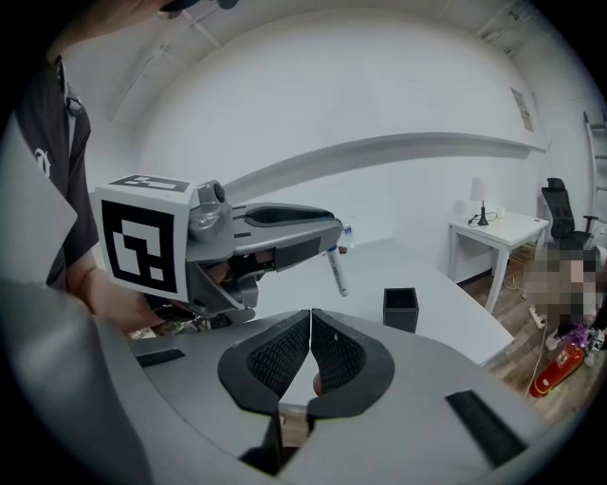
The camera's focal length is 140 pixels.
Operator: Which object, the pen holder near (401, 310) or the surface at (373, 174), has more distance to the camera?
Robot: The surface at (373, 174)
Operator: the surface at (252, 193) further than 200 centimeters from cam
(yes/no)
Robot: No
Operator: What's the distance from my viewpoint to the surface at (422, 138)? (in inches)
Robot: About 28.3 inches
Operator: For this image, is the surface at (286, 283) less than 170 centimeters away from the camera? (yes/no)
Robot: Yes
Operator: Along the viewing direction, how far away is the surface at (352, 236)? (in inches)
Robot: About 39.6 inches
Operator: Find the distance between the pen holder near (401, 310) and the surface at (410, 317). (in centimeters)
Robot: About 3.2 centimeters
